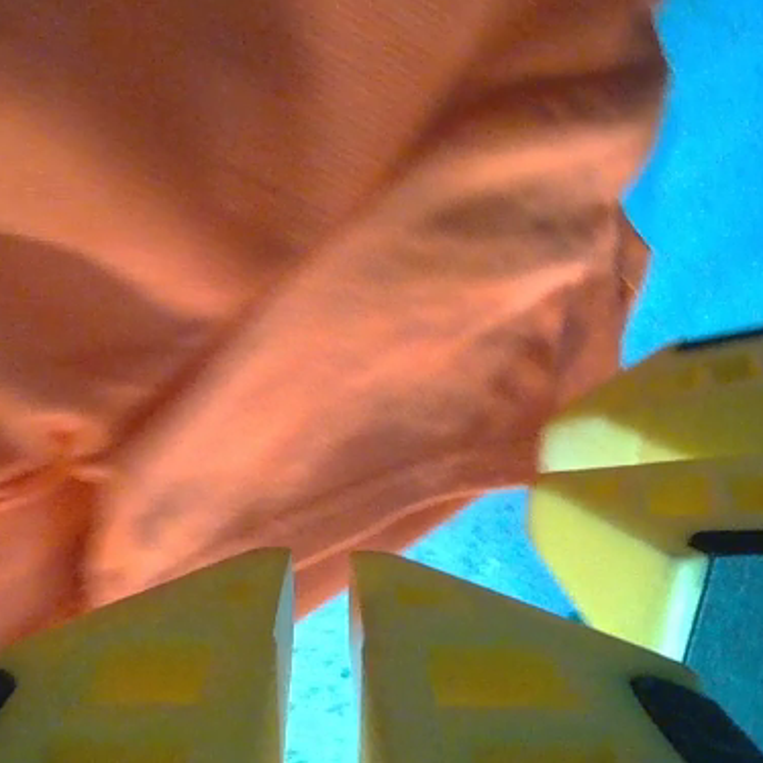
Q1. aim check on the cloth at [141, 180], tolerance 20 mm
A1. no

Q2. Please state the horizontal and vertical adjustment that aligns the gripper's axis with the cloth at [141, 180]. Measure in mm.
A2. The gripper should go 32 mm left and 28 mm up.

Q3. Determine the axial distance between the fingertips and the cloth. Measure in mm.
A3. Still 66 mm.

